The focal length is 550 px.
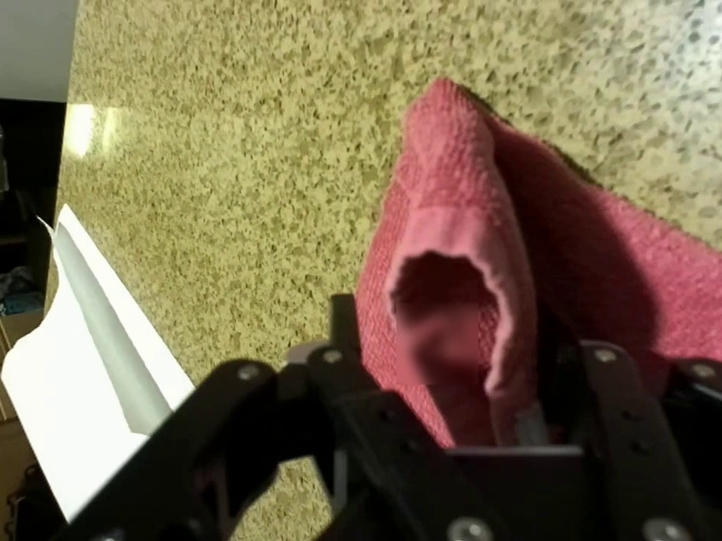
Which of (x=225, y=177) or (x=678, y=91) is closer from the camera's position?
(x=678, y=91)

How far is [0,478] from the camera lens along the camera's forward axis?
2.937 m

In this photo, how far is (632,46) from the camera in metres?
0.167

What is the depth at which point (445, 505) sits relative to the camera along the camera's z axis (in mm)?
74

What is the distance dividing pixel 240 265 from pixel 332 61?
13.6 centimetres

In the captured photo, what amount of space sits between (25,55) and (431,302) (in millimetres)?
1781

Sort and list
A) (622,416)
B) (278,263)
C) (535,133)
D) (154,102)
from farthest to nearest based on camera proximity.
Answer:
1. (154,102)
2. (278,263)
3. (535,133)
4. (622,416)

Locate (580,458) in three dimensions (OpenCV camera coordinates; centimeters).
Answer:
(3.8, 3.3, 9.7)

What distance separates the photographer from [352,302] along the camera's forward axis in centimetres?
15.8

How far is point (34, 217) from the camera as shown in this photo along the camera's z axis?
3517 mm

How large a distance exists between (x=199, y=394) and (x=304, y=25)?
8.35 inches

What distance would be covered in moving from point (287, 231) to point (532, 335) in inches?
6.78

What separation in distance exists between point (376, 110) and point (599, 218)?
0.109 metres

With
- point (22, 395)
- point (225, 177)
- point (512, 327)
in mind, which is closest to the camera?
point (512, 327)

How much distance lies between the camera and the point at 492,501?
0.087 metres

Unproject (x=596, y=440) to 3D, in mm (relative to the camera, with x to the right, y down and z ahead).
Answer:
(40, 29, 97)

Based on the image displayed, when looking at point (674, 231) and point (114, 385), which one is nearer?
point (674, 231)

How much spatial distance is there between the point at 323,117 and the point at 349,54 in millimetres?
32

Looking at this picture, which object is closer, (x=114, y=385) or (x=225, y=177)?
(x=225, y=177)

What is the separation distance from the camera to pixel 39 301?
365.2 cm

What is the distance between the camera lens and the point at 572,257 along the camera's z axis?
0.578 feet

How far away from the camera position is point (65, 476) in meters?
0.489

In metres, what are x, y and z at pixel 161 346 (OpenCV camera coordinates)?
(-0.157, 0.060, 0.425)
